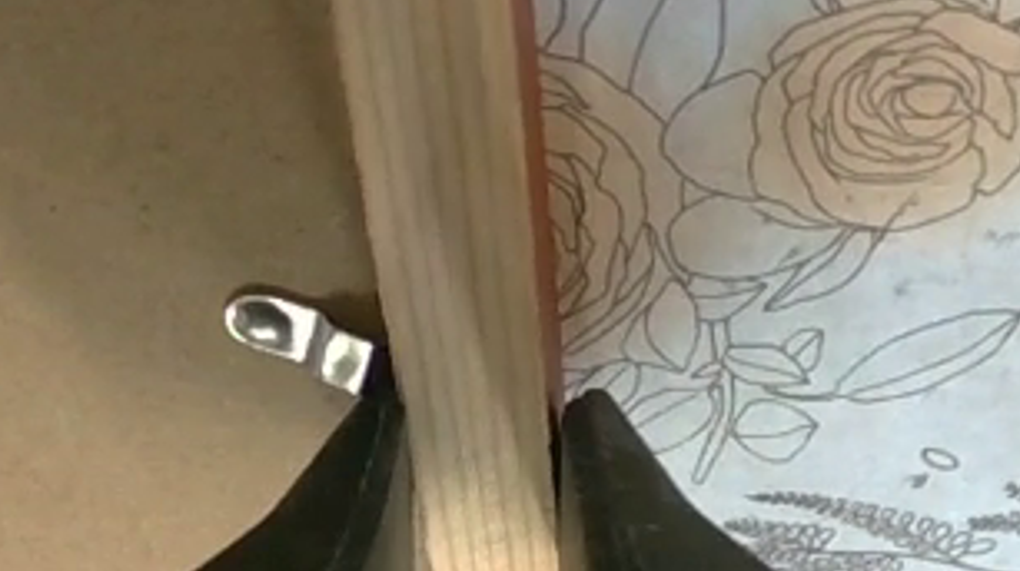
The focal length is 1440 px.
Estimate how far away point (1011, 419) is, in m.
0.156
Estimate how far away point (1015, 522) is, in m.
0.166
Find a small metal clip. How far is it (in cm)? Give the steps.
Pixel: (280, 323)
Edges: (229, 300), (371, 371)
Apparent span = sqrt((371 - 229)^2 + (371 - 300)^2) = 159 px
Physical span ≈ 1.6 cm
Depth = focal length * physical span / apparent span = 1440 * 1.6 / 159 = 14.5 cm
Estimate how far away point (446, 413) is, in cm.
14.2
